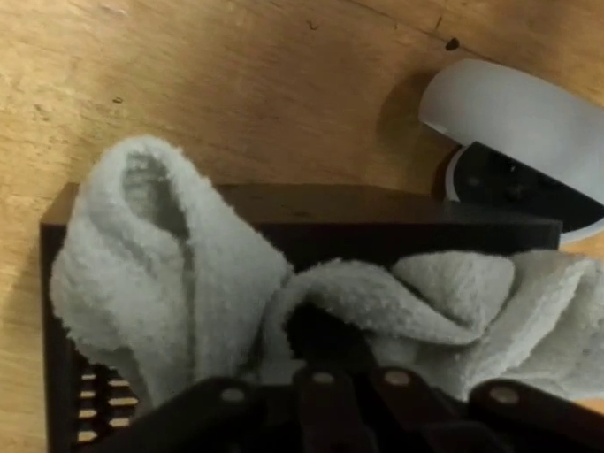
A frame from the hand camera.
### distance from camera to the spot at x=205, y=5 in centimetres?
27.4cm

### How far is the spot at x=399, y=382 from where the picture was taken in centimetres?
12.8cm

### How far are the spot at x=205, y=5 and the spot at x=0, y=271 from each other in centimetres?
14.2cm

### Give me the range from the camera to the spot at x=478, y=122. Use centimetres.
24.2cm

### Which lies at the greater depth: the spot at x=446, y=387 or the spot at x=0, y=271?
the spot at x=0, y=271

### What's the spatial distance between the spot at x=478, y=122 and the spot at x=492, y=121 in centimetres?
0.5cm

